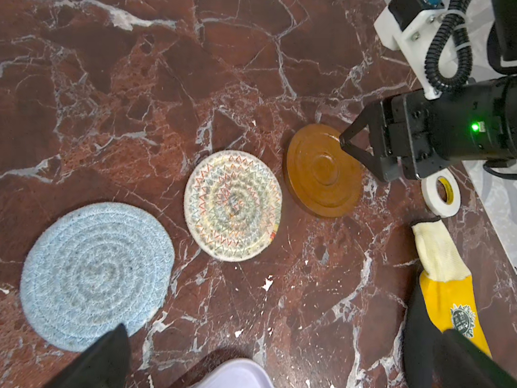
- the grey-blue coaster near (97, 274) lateral offset: 146 millimetres left
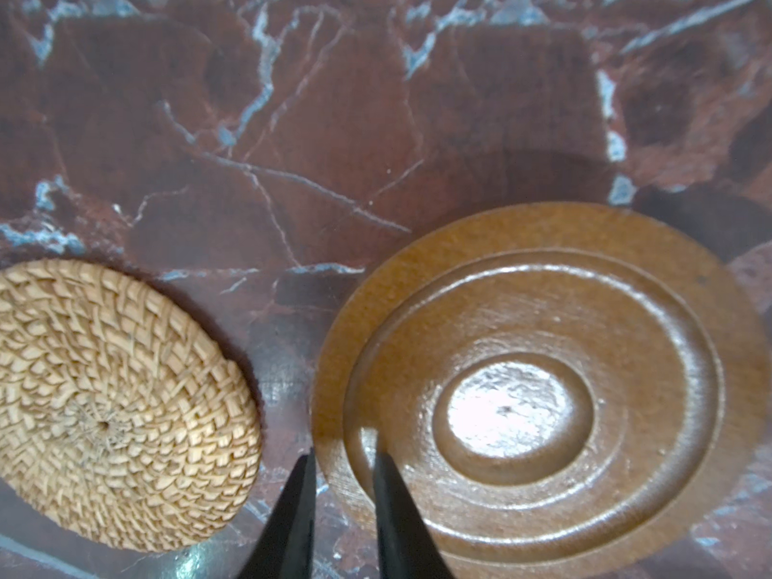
- the amber coaster near (535, 392) lateral offset: 51 millimetres right
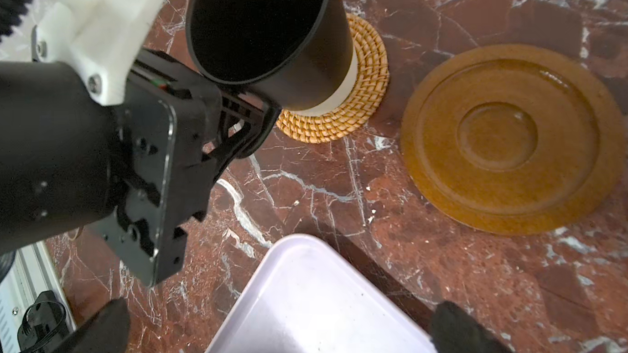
- the amber coaster near (514, 137) lateral offset: 146 millimetres right
